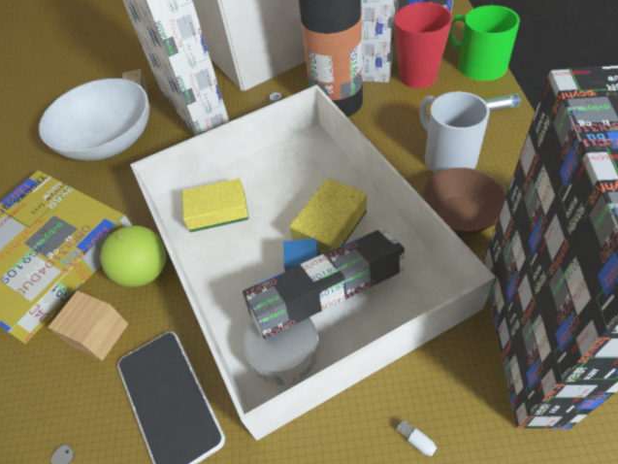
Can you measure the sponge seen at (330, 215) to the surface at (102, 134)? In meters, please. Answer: ~0.461m
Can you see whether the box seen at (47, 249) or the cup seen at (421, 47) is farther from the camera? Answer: The cup
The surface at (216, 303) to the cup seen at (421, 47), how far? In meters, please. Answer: ~0.497m
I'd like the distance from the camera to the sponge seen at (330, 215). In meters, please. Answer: ~0.631m
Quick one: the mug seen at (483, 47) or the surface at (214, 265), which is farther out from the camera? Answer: The mug seen at (483, 47)
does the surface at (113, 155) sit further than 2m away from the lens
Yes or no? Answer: No
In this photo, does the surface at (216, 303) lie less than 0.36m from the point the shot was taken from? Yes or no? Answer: No
